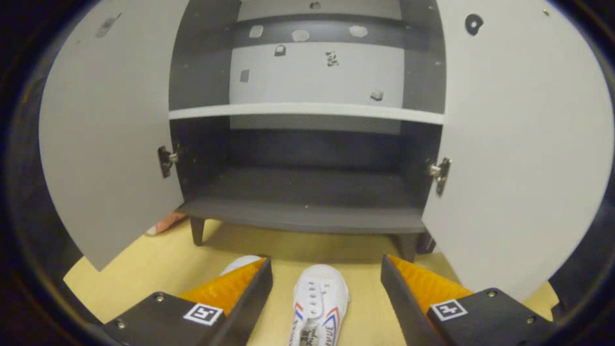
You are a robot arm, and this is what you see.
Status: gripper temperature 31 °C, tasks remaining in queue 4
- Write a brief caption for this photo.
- Open cabinet with empty lower shelf
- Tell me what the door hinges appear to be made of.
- The hinges look like they are made of metal.
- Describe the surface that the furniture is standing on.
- It stands on a smooth, pale yellowish floor.
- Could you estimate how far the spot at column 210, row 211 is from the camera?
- around 34.7 centimetres
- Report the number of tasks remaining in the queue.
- 4 tasks
